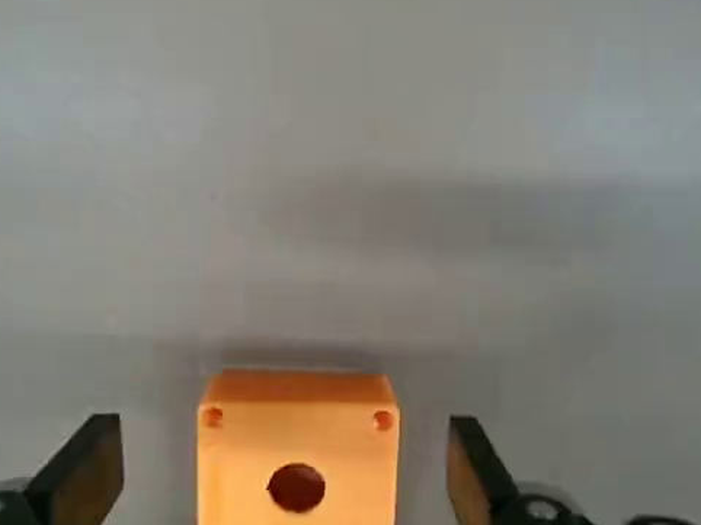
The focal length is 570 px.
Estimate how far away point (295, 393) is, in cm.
22.0
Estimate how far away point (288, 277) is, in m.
0.235
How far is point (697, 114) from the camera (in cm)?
23.2
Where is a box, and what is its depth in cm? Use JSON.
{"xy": [295, 490], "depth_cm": 22.0}
